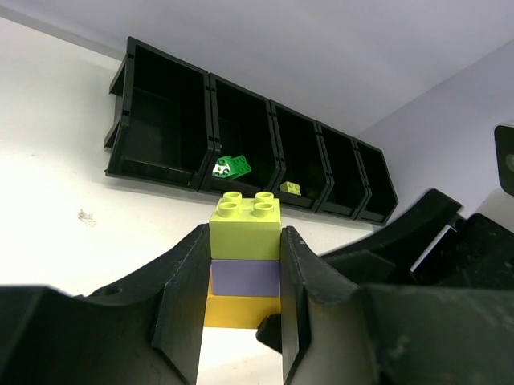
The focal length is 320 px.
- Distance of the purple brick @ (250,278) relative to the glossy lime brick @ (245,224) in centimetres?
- Approximately 2.6 centimeters
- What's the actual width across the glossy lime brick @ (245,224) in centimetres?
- Approximately 3.0 centimeters
